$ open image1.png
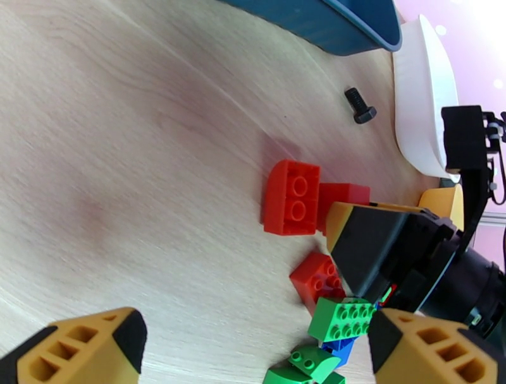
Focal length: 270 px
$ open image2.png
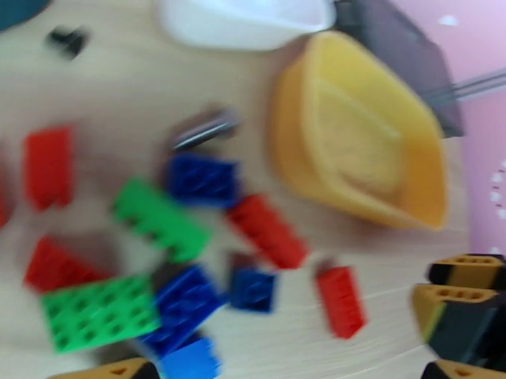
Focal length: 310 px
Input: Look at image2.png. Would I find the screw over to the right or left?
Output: Left
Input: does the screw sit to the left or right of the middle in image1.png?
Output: Right
